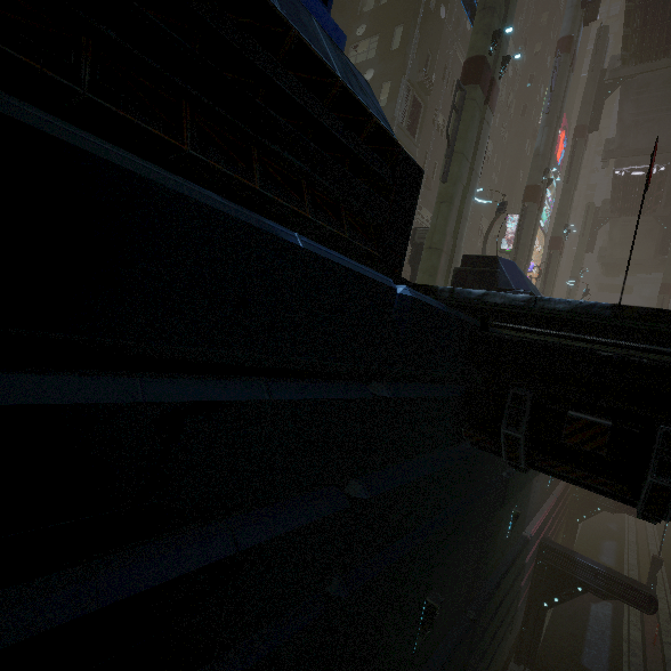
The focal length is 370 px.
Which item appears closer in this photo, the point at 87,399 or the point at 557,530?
the point at 87,399

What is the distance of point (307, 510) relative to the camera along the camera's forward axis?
2.81 m

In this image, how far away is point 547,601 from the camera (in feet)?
47.4

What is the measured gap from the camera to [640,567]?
82.2 ft

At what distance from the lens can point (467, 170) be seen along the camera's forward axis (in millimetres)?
13662

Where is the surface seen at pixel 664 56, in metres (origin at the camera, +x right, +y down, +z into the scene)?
(22.42, -19.00, 24.49)

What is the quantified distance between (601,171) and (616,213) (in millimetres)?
39817

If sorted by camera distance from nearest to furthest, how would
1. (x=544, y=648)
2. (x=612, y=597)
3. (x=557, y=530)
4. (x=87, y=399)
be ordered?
(x=87, y=399) < (x=612, y=597) < (x=544, y=648) < (x=557, y=530)

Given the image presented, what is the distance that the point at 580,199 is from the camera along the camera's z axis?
66.3 metres

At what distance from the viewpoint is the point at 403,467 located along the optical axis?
417 cm

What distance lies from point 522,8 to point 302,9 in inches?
1679

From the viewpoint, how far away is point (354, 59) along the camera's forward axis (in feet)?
67.0

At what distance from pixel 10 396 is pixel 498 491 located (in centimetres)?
811

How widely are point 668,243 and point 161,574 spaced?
47581 mm

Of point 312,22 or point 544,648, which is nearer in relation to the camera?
point 312,22

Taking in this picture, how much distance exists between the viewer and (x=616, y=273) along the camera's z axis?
45220 mm

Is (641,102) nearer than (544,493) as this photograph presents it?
No

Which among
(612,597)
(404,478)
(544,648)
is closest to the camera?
(404,478)

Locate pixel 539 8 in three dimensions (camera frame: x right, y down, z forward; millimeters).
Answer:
(19817, -31795, 34887)

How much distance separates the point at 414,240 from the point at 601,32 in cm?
2975

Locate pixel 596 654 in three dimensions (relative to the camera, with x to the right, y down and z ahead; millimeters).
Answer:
(11353, 13869, 16156)

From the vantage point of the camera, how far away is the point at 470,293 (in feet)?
12.6

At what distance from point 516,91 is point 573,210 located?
42.6 metres
